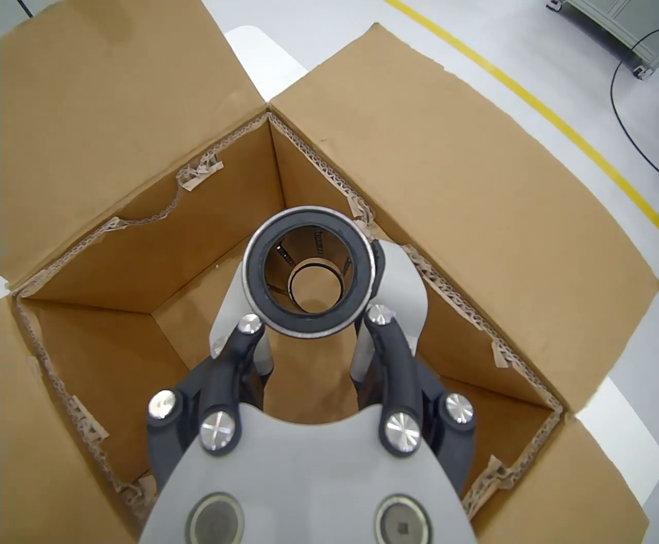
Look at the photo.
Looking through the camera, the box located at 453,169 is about 16 centimetres away.
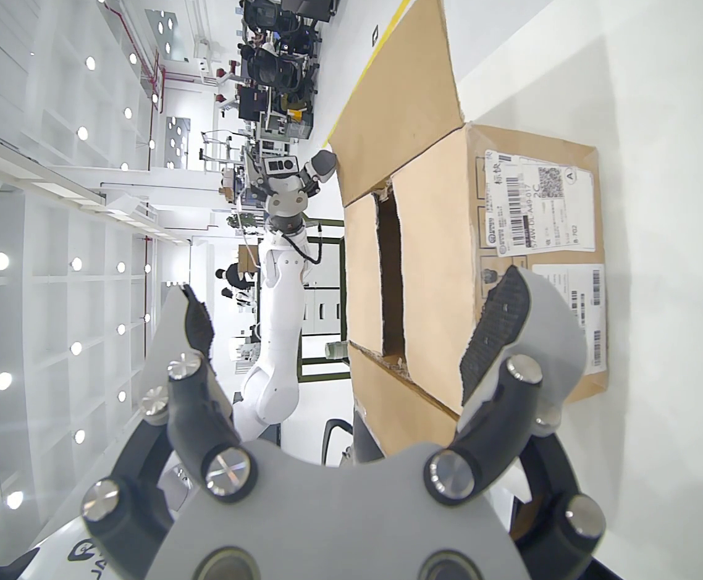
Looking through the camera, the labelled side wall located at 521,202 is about 23 centimetres away.
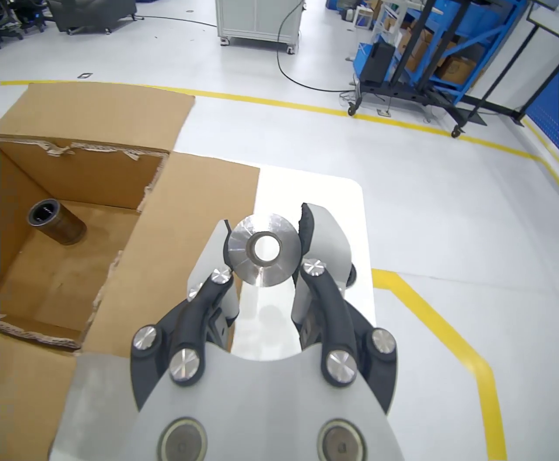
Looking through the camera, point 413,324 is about 88 centimetres away.
